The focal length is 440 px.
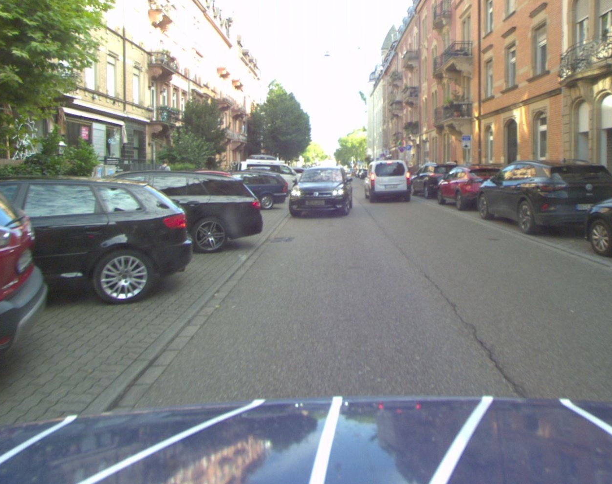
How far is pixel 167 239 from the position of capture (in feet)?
17.6

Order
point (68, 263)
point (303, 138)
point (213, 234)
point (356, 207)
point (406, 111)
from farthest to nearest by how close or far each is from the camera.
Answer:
point (303, 138) → point (406, 111) → point (356, 207) → point (213, 234) → point (68, 263)

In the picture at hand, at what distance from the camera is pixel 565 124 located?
14.3 meters

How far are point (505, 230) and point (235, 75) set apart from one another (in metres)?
48.0

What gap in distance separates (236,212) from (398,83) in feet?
147

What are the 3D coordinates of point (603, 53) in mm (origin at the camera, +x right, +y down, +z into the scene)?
(8817, -5504, 11787)

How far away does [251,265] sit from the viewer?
8.14 meters

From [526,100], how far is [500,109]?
2803 millimetres

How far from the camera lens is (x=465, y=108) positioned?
82.6 feet

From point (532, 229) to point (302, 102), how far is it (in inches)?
2170

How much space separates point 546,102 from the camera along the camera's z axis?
51.2ft

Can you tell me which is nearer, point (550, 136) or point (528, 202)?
point (528, 202)

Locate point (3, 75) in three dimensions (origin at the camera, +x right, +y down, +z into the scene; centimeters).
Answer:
(-637, -356, 948)

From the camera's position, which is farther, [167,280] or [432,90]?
[432,90]

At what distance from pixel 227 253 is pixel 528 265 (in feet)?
18.3

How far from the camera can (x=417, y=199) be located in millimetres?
20647

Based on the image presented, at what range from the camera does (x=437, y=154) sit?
33.6m

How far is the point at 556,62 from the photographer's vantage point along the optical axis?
1466cm

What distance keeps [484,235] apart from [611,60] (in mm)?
6702

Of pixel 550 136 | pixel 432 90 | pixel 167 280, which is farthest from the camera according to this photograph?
pixel 432 90

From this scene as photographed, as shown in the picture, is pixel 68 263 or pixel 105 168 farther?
pixel 105 168

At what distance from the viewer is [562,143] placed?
14764 millimetres

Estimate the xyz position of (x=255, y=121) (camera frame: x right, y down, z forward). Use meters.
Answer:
(-6.78, -16.53, 59.72)
